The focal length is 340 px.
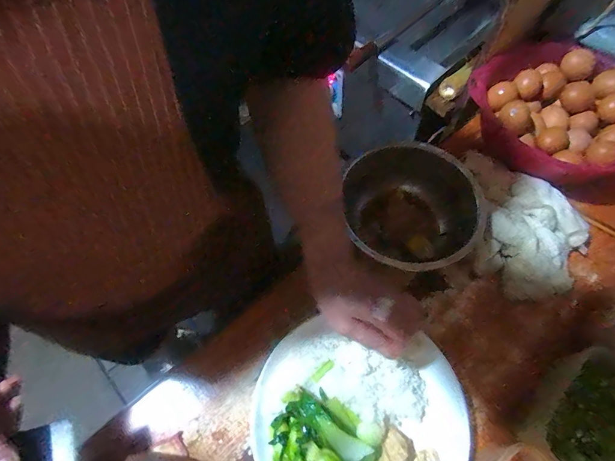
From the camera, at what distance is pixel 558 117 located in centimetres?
53.6

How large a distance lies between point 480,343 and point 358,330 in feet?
0.70

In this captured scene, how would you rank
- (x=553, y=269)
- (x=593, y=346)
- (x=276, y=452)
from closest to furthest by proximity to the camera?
(x=276, y=452), (x=593, y=346), (x=553, y=269)

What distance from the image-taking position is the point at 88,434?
387mm

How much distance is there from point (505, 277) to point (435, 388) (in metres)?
0.20

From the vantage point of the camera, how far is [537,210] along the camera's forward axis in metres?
0.50

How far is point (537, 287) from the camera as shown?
0.48 metres

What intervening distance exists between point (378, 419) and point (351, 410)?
0.03 m

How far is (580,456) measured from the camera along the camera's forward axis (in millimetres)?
366

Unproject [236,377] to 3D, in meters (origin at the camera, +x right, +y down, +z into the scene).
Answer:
(-0.091, 0.191, 0.452)

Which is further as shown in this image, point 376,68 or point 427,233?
point 376,68

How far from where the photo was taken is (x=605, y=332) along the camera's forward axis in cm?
43.3

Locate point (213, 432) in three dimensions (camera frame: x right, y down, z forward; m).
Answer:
(-0.113, 0.245, 0.423)

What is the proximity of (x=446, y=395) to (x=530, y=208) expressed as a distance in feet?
0.99

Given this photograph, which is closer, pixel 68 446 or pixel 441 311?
pixel 68 446

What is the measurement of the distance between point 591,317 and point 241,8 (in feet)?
2.10

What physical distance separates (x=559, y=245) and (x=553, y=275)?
47 millimetres

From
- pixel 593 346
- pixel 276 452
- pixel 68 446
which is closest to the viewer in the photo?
pixel 68 446

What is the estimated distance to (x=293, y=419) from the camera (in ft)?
1.30

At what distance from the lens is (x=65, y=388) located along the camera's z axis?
39.8 centimetres

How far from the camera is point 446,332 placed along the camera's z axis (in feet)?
1.54

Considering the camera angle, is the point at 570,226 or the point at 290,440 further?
the point at 570,226

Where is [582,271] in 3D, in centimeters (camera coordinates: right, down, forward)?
(41.0, 6.1, 49.3)
